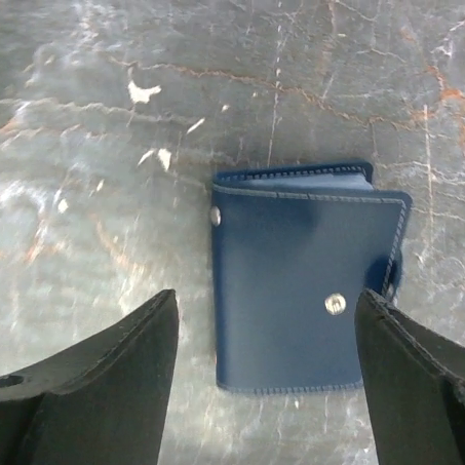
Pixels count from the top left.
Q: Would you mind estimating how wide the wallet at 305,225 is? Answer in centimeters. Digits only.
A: 8.1
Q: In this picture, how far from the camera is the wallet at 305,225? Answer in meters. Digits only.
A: 0.178
